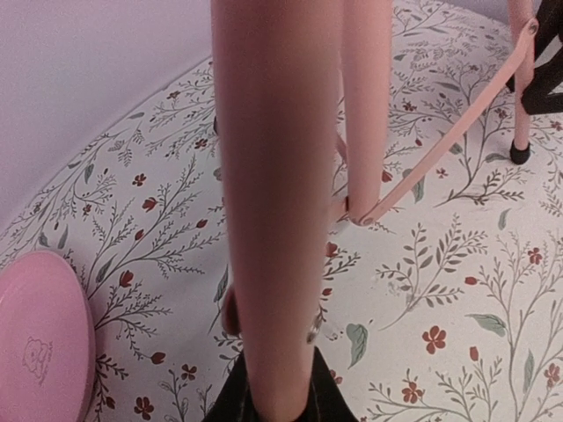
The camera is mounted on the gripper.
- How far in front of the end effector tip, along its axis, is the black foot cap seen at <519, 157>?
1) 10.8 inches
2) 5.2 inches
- 2
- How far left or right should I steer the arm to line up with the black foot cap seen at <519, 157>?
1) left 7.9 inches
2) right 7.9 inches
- 2
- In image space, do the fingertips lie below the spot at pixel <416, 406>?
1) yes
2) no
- 2
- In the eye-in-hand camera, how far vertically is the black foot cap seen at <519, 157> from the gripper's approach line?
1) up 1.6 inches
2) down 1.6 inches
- 1
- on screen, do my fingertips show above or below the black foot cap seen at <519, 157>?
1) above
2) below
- 2
